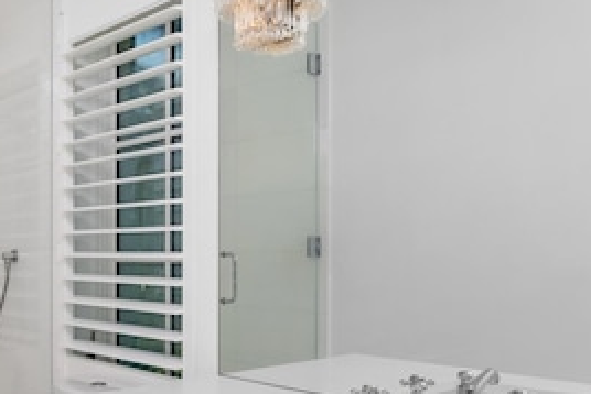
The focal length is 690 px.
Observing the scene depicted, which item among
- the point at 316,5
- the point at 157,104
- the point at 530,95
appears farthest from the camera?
the point at 157,104

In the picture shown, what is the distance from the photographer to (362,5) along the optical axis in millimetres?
1578

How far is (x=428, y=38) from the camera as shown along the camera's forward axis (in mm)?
1475

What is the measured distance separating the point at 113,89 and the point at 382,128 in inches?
37.9

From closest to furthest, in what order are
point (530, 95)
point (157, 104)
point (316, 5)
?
point (530, 95) → point (316, 5) → point (157, 104)

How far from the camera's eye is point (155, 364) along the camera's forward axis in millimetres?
1949

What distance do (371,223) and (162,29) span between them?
94 centimetres

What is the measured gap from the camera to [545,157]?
1.33 meters

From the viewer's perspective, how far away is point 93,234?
2178mm

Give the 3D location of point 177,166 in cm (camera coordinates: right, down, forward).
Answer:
(-34, -9, 194)

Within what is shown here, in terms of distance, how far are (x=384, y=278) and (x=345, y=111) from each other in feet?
1.24

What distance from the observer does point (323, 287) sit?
1.62 m

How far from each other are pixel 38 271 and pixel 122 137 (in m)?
0.64

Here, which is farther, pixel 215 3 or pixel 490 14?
pixel 215 3

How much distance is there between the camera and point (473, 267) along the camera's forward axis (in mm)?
1395

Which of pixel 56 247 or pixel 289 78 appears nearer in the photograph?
pixel 289 78

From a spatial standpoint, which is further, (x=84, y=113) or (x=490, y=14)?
(x=84, y=113)

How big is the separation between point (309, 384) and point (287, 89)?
2.31ft

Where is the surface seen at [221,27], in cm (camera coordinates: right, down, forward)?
(-21, -45, 191)

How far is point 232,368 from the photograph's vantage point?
5.99ft

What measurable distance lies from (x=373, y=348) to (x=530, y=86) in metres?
0.60

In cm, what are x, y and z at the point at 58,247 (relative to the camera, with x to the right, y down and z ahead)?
(-84, 18, 234)

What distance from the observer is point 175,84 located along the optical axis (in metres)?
1.97
